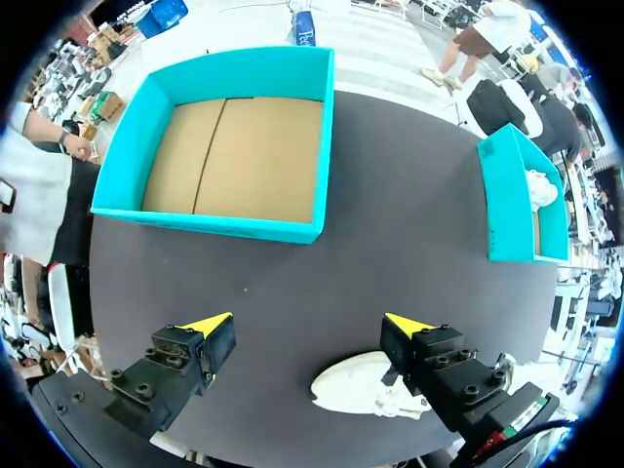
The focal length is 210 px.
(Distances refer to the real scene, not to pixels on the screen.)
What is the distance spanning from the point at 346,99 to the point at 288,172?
8.45 inches

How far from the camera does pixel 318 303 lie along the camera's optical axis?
32.6 cm

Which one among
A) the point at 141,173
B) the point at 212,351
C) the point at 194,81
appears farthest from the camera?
the point at 141,173

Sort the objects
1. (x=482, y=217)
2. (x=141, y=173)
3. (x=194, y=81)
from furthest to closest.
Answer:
(x=482, y=217), (x=141, y=173), (x=194, y=81)

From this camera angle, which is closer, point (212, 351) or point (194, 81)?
point (212, 351)

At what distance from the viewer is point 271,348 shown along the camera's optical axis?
12.49 inches

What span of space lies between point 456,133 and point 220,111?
55.4 centimetres

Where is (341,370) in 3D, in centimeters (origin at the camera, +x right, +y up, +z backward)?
(5.2, -21.2, -28.1)

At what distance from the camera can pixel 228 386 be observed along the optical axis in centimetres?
30.6

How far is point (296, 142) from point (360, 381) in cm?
41.5

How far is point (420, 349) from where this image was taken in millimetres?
65

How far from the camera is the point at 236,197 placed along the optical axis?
331 mm

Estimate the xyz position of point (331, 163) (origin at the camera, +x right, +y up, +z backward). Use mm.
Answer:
(39, 134, -346)

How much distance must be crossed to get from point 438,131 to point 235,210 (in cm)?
47.2

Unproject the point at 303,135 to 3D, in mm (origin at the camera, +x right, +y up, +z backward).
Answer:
(-11, 191, -345)

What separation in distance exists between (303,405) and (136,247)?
1.544 feet

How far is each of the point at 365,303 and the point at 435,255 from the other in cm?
16.4

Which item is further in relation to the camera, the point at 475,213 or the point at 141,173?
the point at 475,213

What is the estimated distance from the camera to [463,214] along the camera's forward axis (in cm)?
34.9

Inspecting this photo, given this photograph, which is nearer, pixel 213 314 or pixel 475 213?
pixel 213 314

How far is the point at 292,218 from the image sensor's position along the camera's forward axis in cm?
33.2

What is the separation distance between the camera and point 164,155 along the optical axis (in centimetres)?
33.3

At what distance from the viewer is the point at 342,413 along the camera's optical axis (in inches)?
12.13
